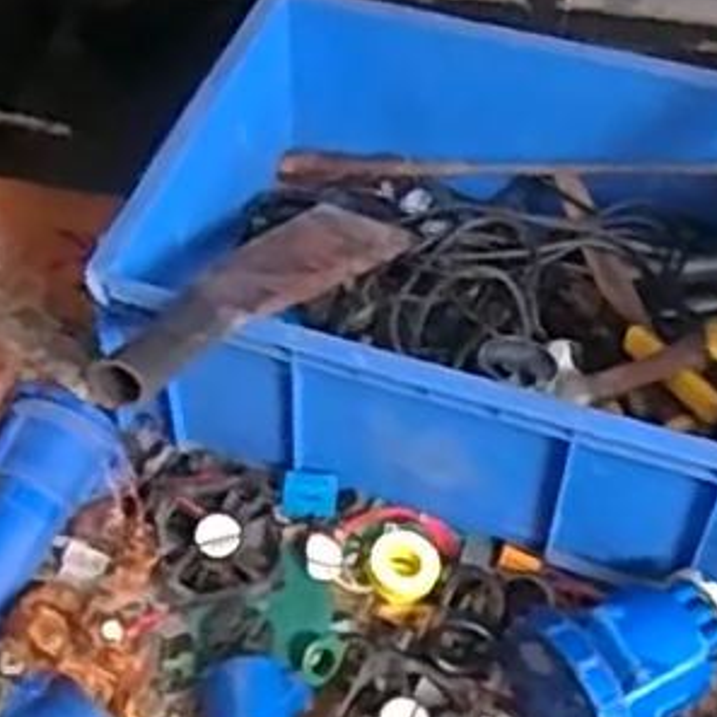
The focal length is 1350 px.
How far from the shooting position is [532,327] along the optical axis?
101.8 centimetres

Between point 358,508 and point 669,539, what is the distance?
215 millimetres

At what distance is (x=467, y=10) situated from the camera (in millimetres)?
1059

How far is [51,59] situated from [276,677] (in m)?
1.245

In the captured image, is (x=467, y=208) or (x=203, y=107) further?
(x=467, y=208)

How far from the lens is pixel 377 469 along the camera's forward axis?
0.962m

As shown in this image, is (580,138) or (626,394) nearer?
(626,394)

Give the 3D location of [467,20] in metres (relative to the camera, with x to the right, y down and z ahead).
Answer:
(0.087, -0.269, 1.066)

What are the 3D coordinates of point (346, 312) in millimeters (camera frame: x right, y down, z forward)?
(-9, -35, 1016)

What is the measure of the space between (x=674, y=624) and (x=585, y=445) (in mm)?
121

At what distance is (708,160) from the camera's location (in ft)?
3.423

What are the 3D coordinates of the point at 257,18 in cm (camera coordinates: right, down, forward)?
(-8.0, -26.9, 105.4)

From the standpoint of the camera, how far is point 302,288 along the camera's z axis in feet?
2.960

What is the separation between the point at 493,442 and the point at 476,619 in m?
0.125

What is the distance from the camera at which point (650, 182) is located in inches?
41.74

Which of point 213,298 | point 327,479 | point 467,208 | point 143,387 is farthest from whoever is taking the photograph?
point 467,208

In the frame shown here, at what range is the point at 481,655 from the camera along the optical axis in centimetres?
90.2

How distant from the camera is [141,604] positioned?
923mm

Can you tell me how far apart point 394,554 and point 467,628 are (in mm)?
72

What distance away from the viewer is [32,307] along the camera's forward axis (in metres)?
1.095

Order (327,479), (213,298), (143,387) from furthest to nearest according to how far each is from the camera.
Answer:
(327,479), (213,298), (143,387)

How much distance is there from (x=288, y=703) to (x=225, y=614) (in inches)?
2.95

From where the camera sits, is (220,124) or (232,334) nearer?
(232,334)
